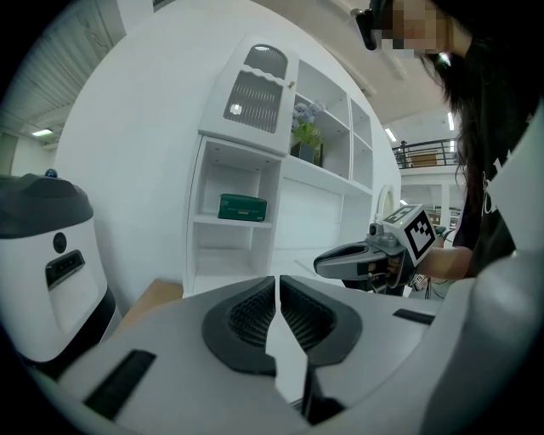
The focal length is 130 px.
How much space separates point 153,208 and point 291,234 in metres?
0.751

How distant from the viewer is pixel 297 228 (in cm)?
79.2

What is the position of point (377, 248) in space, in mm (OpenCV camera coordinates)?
(161, 51, 163)

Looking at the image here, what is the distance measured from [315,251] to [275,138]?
0.755 m

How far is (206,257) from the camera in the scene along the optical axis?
569 mm

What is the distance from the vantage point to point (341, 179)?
1.893ft

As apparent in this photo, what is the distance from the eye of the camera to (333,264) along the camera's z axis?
154 mm

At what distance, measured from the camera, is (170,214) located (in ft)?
1.636

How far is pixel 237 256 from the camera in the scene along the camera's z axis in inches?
24.98

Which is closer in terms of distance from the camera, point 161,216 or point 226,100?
point 226,100

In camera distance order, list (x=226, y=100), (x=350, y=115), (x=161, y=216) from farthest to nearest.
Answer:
(x=350, y=115) → (x=161, y=216) → (x=226, y=100)

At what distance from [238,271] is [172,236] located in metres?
0.354

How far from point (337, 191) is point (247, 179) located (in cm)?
62.0

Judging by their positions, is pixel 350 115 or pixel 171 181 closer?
pixel 171 181

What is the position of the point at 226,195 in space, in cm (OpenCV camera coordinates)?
(-14.5, -6.1, 38.3)

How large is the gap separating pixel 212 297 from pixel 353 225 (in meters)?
1.000

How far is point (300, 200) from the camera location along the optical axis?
2.559 feet

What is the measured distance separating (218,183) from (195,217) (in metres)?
0.288

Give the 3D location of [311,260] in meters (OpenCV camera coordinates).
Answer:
(0.253, 0.297, 0.803)

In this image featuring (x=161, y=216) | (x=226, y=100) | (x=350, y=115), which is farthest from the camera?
(x=350, y=115)

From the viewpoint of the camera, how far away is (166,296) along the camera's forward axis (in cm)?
36.9

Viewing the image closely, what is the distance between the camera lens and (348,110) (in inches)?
23.07

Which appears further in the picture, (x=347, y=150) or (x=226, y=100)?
(x=347, y=150)
